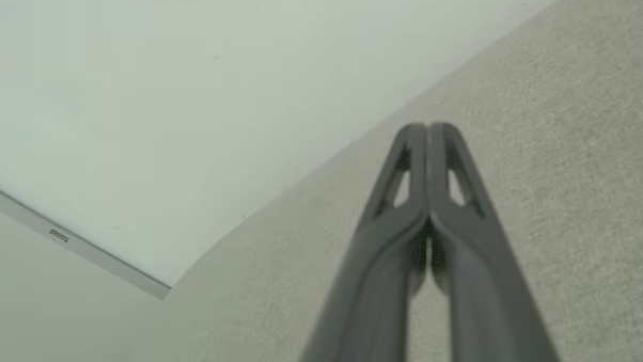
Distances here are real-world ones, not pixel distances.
Measured point to point, the spot at (235, 249) and the spot at (575, 271) are 0.467 m apart.
Measured point to point, the spot at (213, 321) and the spot at (100, 172) are 0.572 m apart.
Measured point to point, the spot at (222, 186) and the spot at (464, 8) are 0.534 m apart.
Of the spot at (100, 172) and the spot at (235, 249), the camera is closer to the spot at (235, 249).
